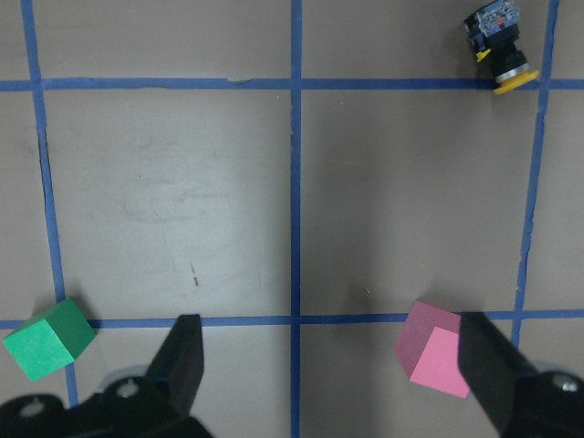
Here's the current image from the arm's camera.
the spot at pixel (38, 417) camera distance:
9 cm
the spot at pixel (7, 411) → the spot at pixel (102, 372) length:
41 cm
the spot at pixel (485, 120) depth:
41 cm
the spot at pixel (7, 411) z distance from camera:
9 cm
